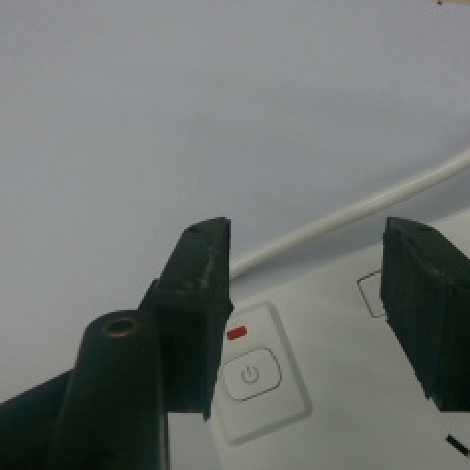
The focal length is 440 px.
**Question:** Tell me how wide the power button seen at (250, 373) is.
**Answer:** About 1.7 cm.

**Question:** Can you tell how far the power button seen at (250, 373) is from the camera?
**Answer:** About 14.1 cm.

